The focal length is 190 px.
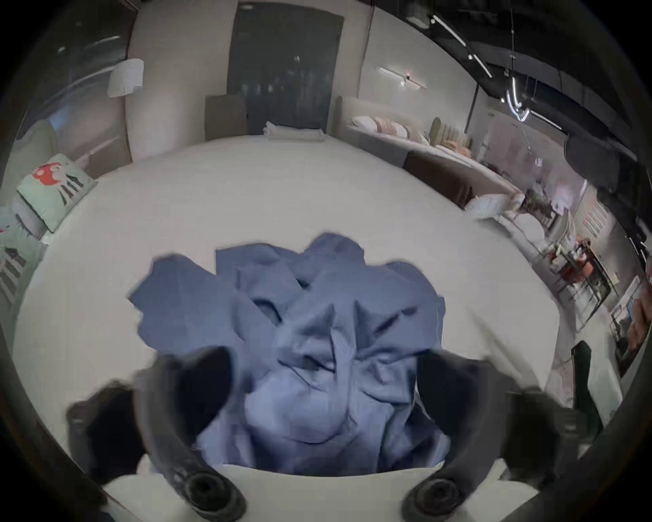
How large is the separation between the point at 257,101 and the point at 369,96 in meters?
1.71

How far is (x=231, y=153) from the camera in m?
0.62

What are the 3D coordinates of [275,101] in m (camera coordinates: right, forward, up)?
(-0.671, 1.908, 2.090)

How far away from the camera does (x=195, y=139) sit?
5.564 ft

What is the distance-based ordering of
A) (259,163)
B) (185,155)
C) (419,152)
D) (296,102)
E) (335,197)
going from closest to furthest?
(335,197), (259,163), (185,155), (419,152), (296,102)

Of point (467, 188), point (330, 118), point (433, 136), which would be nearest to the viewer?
point (467, 188)

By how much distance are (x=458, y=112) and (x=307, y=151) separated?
16.489 ft

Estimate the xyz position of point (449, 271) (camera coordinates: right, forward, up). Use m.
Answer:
(0.208, 0.284, -0.019)

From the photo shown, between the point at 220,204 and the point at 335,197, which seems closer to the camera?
the point at 220,204

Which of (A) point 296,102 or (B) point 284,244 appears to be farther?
(A) point 296,102

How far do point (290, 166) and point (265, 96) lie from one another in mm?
2324

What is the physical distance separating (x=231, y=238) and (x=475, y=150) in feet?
22.38

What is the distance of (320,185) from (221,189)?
236 millimetres

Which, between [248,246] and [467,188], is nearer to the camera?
[248,246]

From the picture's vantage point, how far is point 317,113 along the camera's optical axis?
2.27 metres

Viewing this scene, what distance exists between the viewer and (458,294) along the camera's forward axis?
9.79 inches

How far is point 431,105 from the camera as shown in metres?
2.69

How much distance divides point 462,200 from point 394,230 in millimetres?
1380

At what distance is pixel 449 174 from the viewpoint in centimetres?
124.6

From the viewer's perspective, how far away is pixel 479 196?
4.142 ft

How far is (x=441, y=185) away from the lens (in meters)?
1.33

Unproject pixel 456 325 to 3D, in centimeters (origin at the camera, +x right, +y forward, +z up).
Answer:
(17.0, 20.7, -8.5)

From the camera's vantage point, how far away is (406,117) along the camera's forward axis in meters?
2.58
